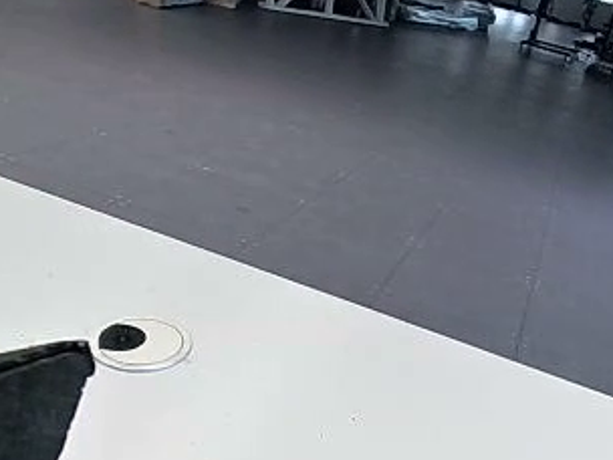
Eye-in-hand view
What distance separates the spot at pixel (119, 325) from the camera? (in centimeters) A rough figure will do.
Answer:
41 cm
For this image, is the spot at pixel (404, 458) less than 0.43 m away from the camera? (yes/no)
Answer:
Yes
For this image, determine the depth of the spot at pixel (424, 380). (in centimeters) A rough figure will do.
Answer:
40 cm
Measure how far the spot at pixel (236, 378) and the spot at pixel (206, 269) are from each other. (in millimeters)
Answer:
135 mm
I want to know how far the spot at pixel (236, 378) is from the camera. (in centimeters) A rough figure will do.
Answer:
38 cm
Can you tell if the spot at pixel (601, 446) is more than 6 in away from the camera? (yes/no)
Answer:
Yes
